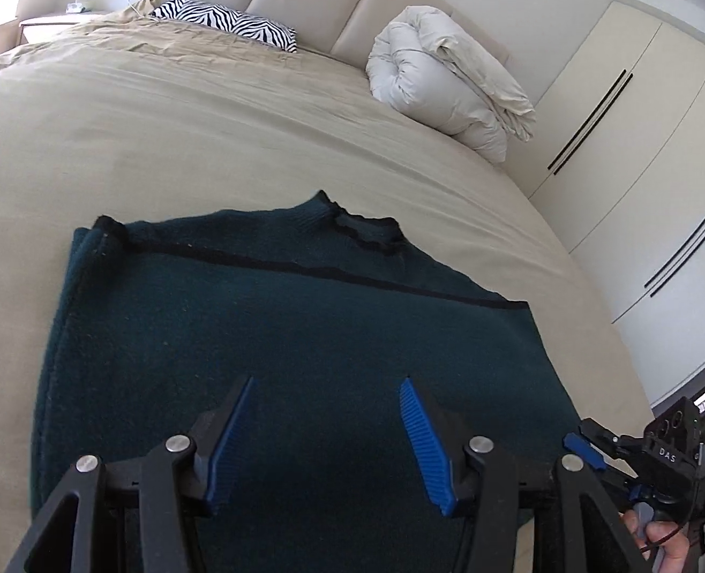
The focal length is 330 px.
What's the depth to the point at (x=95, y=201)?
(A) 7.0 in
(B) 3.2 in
(A)
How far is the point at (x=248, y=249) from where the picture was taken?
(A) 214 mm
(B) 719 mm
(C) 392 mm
(A)
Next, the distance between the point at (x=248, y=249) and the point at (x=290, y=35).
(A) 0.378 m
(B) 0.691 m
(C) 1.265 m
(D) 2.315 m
(C)
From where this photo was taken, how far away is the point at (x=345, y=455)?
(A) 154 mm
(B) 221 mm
(A)
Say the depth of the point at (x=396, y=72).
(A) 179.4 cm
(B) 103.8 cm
(B)
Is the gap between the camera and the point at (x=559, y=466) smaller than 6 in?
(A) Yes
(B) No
(A)
